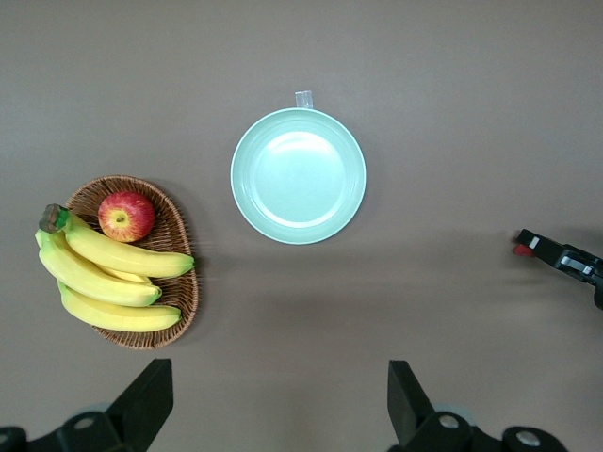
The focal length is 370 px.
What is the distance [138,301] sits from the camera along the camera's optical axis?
535 mm

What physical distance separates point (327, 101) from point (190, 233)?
293mm

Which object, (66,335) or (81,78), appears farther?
(66,335)

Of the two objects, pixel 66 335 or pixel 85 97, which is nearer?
pixel 85 97

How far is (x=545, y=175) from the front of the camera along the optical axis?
52.9cm

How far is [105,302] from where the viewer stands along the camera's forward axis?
547mm

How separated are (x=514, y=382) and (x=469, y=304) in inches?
5.95

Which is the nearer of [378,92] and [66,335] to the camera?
[378,92]

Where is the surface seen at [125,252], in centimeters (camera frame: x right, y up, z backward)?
(-25.9, -3.3, -52.7)

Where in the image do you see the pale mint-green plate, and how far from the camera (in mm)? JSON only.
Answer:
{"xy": [298, 175], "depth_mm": 549}

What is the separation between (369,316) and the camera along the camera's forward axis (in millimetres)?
580

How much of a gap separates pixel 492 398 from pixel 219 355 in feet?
1.480

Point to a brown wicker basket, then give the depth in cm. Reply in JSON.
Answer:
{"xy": [179, 282], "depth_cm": 58.2}

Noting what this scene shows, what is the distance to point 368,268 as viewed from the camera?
0.568 meters

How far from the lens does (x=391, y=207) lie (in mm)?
552

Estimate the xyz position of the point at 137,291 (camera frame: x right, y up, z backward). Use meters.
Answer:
(-0.245, -0.090, -0.532)

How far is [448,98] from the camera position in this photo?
52.3 centimetres

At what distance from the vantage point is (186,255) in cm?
54.7

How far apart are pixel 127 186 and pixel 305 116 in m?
0.290
